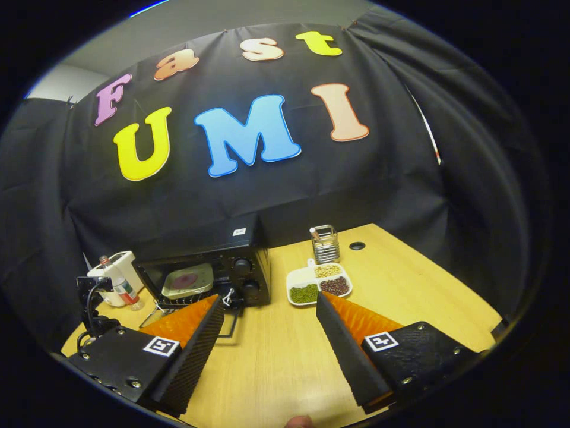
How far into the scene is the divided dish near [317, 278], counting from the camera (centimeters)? Approx. 46.6 centimeters
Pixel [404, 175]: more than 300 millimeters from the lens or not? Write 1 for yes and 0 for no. 1
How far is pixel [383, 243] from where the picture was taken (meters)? Approx. 0.590 meters
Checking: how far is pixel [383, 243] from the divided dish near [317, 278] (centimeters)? Approx. 29.3 centimeters
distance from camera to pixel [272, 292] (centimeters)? Approx. 46.5 centimeters
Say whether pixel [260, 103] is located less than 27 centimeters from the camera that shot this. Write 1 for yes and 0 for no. 0
